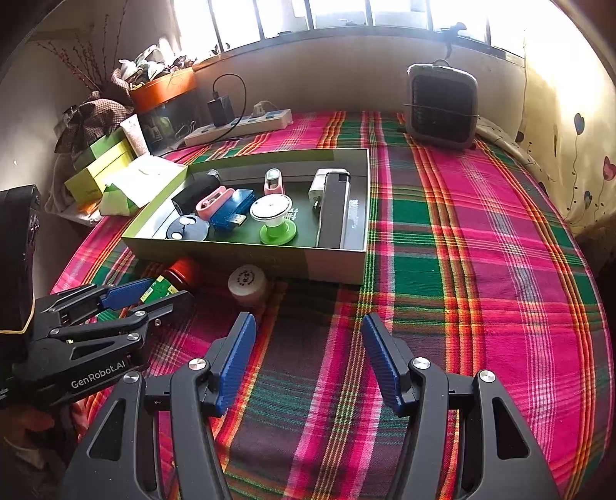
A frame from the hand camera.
Q: Roughly how far is the spot at (142, 233) from the spot at (249, 295) in the actual scene?
A: Close to 17.8 cm.
Q: how much farther is the spot at (288, 84) compared to the spot at (424, 93)
A: 23.8 cm behind.
Q: Can you see whether the spot at (368, 437) or the spot at (249, 295) is farther from the camera?
A: The spot at (249, 295) is farther.
Q: Which is the closer of the two, the spot at (142, 233) or the spot at (390, 415)?
A: The spot at (390, 415), by the look of it.
Q: The spot at (317, 259) is how far from the camera?
A: 15.0 cm from the camera.
